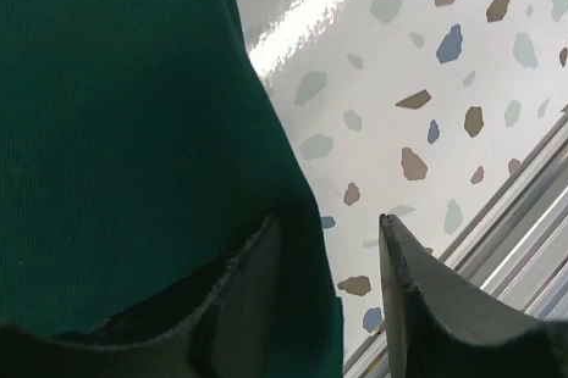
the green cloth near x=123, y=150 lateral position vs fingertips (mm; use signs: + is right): -72
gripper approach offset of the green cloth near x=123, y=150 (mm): 27
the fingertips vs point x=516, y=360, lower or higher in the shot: higher
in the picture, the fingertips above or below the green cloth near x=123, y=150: below
